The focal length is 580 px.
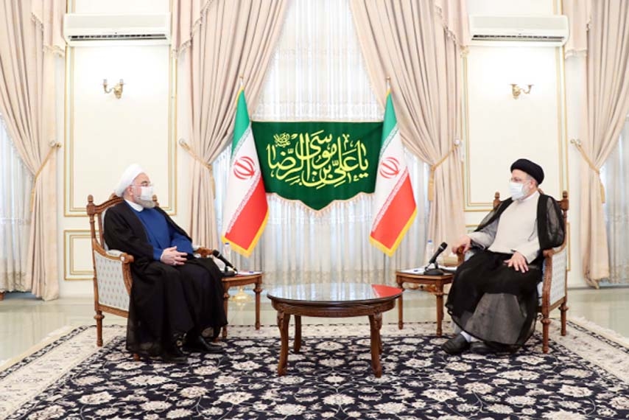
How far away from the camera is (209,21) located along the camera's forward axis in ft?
19.0

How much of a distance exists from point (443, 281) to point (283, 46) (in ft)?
10.3

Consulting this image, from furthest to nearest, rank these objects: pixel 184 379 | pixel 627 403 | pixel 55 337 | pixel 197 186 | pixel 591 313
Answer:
1. pixel 197 186
2. pixel 591 313
3. pixel 55 337
4. pixel 184 379
5. pixel 627 403

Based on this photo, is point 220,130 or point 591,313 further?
point 220,130

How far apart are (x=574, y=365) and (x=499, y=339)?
1.37ft

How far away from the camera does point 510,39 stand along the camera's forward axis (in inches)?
234

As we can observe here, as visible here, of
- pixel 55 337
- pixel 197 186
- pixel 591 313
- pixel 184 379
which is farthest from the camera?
pixel 197 186

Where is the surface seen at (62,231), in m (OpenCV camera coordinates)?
(-2.52, 0.21, 5.79)

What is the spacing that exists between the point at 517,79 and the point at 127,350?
4621 mm

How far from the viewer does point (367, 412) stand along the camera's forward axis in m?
2.50

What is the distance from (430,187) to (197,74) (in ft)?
8.47

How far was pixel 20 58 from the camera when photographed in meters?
5.74

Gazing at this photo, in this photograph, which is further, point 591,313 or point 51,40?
point 51,40

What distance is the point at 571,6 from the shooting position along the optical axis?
5984mm

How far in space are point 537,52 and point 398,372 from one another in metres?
4.28

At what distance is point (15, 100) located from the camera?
571cm

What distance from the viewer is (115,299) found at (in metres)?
3.74

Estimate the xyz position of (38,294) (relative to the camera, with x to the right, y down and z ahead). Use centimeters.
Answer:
(-270, 83, 568)

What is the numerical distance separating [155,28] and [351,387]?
14.0ft

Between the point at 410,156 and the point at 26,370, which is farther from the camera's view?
the point at 410,156

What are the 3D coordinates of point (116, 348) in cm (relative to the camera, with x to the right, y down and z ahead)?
(-128, 89, 375)

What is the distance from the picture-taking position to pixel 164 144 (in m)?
5.82

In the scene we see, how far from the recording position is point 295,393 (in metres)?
2.79
